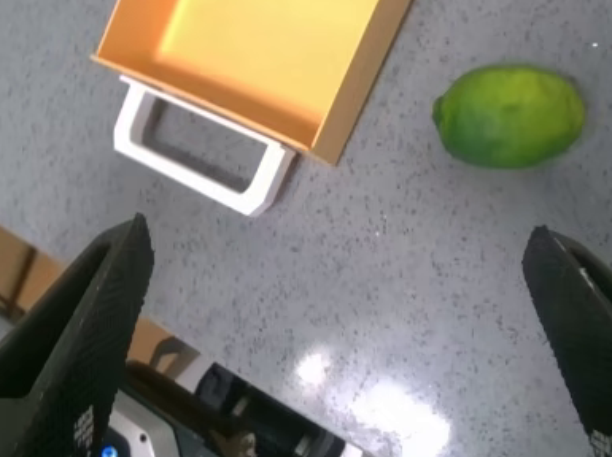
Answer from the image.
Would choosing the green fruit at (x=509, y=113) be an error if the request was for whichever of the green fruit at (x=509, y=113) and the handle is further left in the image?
yes
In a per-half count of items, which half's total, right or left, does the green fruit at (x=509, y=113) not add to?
left
